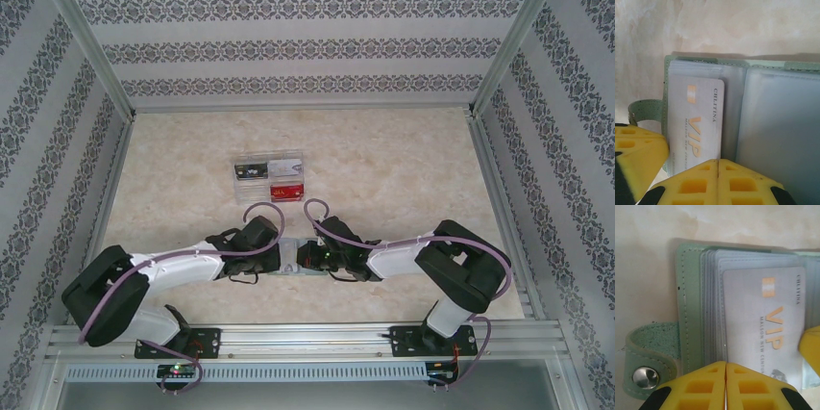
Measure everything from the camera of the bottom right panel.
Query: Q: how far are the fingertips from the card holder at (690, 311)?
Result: about 3.8 centimeters
